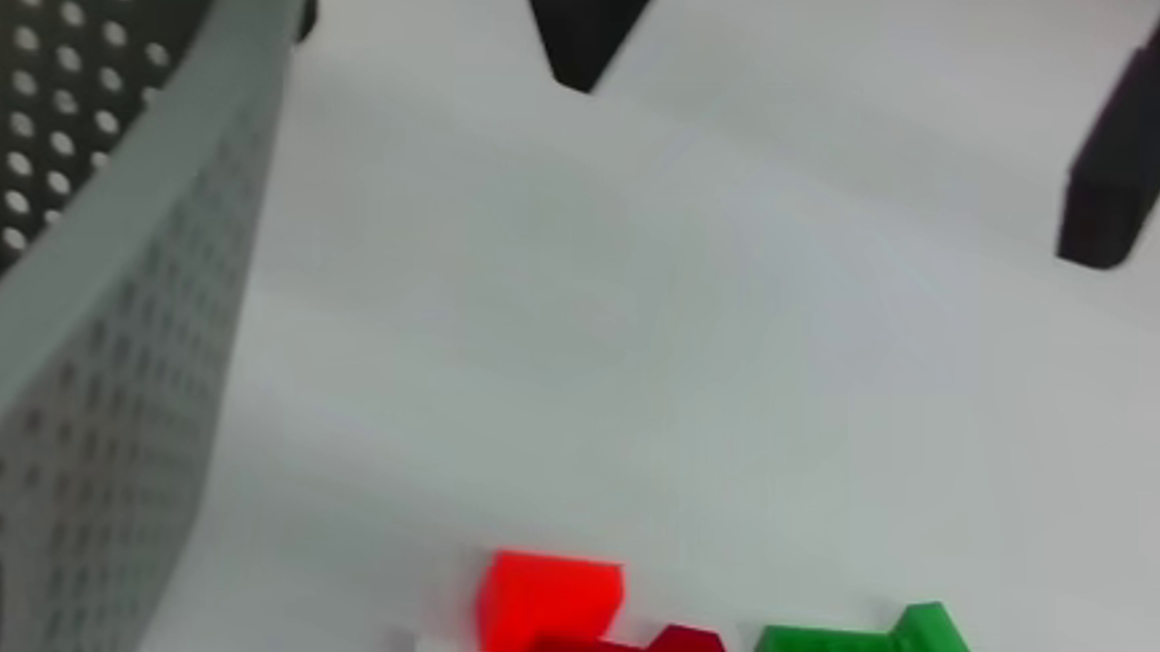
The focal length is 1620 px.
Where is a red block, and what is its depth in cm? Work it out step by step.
Pixel: (533, 597)
Opposite edges: (477, 603), (612, 618)
Size in the image = sqrt((612 - 477)**2 + (618 - 603)**2) = 136 px
True size ~ 3.1 cm
Distance = focal length * true size / size in the image = 1620 * 3.1 / 136 = 36.9 cm
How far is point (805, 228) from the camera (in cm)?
51.6
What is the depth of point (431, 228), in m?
0.47
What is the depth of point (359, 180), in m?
0.48
